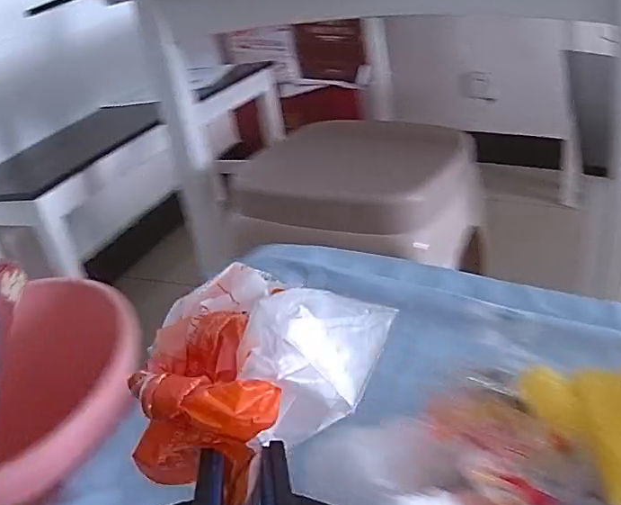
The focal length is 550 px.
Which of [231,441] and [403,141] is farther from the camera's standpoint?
[403,141]

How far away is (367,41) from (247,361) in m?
1.666

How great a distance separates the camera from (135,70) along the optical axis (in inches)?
58.79

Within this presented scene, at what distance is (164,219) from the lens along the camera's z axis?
167.0 centimetres

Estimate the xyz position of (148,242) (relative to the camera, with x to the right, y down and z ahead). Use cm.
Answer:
(-48.3, -3.5, 161.6)

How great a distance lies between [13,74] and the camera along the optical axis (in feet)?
3.641

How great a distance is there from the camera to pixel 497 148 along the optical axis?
1815 mm

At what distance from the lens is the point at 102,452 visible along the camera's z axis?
29.1cm

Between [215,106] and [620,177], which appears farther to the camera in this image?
[215,106]

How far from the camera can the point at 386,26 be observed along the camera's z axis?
5.723ft

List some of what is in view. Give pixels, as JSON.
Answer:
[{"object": "orange-and-clear plastic bag", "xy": [237, 374]}]

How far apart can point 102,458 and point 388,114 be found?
162.5 cm

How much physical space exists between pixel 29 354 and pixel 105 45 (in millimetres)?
1193

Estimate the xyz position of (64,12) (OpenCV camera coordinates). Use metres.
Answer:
(-0.598, -0.631, 1.218)

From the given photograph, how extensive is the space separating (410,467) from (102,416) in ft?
0.583

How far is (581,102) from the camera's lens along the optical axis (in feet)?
2.957

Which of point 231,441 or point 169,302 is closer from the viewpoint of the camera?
point 231,441

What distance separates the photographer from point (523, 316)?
1.137 feet
